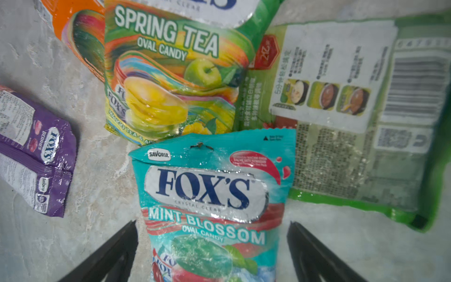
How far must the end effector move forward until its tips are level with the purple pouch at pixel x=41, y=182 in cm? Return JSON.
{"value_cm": 9.8}

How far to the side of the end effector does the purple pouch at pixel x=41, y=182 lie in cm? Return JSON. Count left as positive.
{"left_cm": 23.0}

